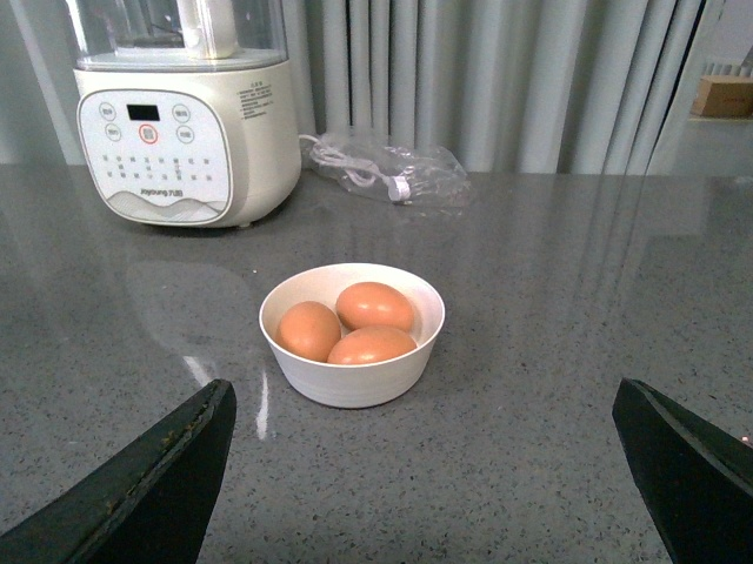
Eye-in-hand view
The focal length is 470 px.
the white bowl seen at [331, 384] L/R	left
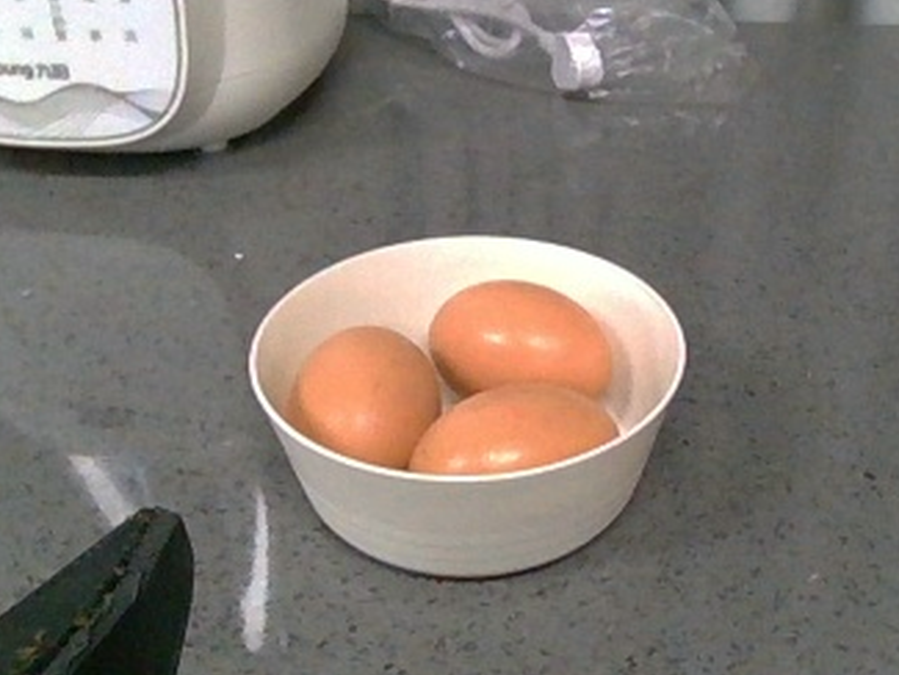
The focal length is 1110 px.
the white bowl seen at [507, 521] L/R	left
